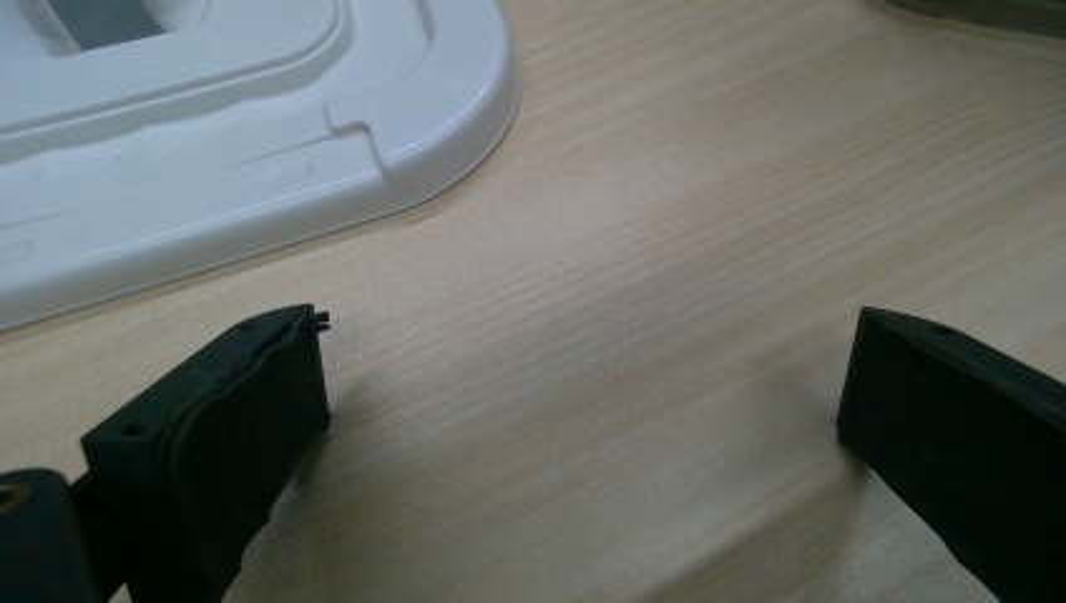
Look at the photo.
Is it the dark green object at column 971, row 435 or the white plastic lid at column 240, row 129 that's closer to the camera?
Checking the dark green object at column 971, row 435 against the white plastic lid at column 240, row 129, the one with less depth is the dark green object.
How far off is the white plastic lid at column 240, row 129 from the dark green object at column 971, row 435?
Going straight from the dark green object at column 971, row 435 to the white plastic lid at column 240, row 129 covers 0.140 meters.
